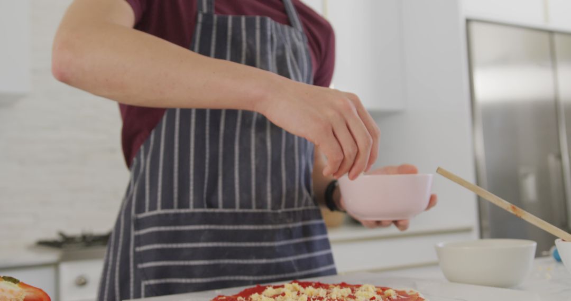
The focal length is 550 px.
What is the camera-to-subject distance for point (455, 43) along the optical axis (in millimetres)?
2592

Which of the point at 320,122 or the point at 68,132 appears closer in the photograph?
the point at 320,122

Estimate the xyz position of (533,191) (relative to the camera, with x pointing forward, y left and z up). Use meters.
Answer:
(2.69, -1.21, -0.20)

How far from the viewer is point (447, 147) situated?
8.63 feet

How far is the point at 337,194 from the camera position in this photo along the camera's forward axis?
110 cm

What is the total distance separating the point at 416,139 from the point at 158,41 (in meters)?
2.26

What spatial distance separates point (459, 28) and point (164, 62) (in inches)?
84.7

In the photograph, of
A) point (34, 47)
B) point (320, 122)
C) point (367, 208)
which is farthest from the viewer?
point (34, 47)

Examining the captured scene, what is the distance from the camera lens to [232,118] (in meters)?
0.96

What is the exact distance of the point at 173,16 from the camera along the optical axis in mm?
962

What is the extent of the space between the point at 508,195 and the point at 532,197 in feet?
0.49

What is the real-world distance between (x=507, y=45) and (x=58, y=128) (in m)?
2.11

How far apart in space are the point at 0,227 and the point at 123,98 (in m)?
1.66

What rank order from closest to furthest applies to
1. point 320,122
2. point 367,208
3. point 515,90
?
point 320,122, point 367,208, point 515,90

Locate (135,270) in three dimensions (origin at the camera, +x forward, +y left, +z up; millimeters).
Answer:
(896, 245, -196)

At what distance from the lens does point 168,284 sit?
2.86ft

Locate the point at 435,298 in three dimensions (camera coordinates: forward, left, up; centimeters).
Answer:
(70, -19, -19)

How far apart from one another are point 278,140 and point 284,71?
0.45ft

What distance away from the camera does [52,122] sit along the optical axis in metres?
2.22

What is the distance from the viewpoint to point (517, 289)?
797mm

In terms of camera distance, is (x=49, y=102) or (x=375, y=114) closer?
(x=49, y=102)

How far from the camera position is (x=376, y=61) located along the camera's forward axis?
2.74m
